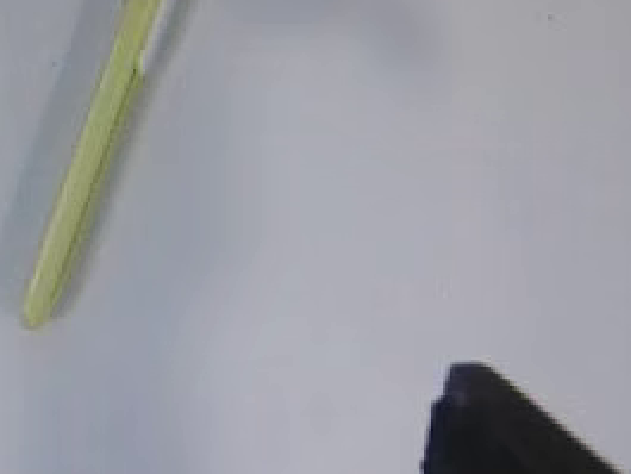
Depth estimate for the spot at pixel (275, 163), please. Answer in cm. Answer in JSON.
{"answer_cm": 31.8}

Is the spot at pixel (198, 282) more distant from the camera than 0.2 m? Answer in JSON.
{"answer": true}

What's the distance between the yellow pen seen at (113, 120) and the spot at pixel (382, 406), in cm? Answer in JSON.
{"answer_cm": 10.6}

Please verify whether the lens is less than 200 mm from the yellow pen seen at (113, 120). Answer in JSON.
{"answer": false}

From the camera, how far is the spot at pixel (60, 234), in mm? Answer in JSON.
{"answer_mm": 308}

